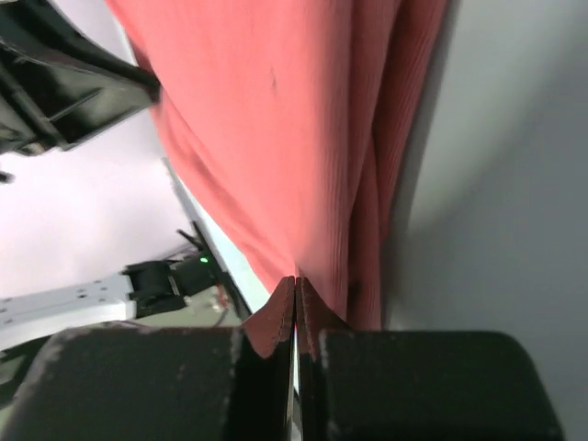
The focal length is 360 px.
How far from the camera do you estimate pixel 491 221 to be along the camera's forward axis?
0.308 ft

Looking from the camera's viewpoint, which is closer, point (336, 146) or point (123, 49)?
point (336, 146)

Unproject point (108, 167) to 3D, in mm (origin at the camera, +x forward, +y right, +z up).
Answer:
(788, -395, 99)

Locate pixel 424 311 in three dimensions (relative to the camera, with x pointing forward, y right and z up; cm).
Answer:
(14.2, 5.1, -3.8)

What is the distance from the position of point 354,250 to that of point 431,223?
3.1 centimetres

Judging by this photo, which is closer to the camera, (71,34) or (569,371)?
(569,371)

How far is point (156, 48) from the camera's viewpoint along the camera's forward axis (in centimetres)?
25.4

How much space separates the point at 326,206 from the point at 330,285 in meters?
0.030

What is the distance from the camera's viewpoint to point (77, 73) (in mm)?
267

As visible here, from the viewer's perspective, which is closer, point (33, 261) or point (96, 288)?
point (96, 288)

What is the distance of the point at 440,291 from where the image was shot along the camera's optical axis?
0.417 ft

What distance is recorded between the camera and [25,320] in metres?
0.501

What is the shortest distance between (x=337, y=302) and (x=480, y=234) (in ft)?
0.195

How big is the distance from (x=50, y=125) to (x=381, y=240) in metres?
0.271

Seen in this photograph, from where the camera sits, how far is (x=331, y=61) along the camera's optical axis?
0.115 metres

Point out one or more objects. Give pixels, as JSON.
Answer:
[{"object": "red cloth", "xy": [276, 119]}]

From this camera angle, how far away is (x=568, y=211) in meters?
0.075

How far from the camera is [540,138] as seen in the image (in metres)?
0.074
